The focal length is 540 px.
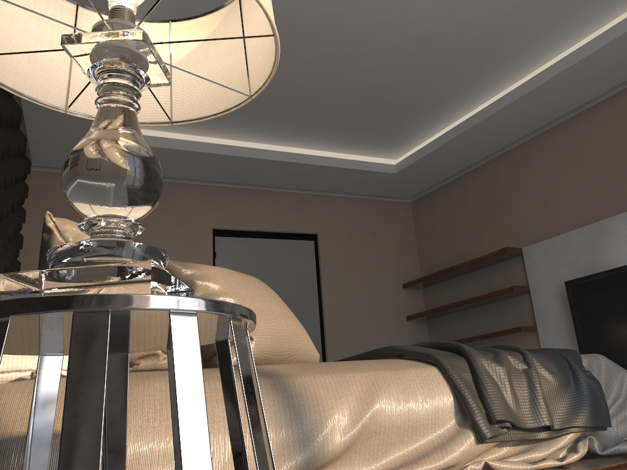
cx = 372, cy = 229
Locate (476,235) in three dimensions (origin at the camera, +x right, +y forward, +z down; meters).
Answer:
(0.96, 5.02, 0.05)

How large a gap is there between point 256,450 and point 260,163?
414 cm

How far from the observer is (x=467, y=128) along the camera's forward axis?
436cm

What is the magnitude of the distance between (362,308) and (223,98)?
429 centimetres

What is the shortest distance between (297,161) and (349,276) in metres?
1.27

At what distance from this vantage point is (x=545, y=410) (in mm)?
1491

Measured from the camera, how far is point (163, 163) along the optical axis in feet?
14.4

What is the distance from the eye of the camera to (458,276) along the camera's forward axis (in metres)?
5.13

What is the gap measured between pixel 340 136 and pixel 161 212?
1668mm

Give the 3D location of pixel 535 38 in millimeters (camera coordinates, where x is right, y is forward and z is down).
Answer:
(1090, 3605, -1278)

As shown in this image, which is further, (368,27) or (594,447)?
(368,27)

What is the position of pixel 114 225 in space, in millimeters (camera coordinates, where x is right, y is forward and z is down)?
(-328, 685, -5)

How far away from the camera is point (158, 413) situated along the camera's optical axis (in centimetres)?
112

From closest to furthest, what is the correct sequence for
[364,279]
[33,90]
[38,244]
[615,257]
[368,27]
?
[33,90] < [368,27] < [615,257] < [38,244] < [364,279]

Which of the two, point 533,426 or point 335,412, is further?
point 533,426

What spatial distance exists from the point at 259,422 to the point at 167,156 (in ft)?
13.2

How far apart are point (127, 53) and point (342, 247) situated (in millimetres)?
4544

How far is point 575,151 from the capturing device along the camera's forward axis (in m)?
4.26

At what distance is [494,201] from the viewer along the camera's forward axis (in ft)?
16.0

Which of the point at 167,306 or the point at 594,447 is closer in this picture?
the point at 167,306

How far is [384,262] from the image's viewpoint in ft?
17.8

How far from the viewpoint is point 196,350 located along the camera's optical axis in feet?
1.87

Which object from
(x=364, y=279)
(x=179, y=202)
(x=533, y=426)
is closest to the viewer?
(x=533, y=426)
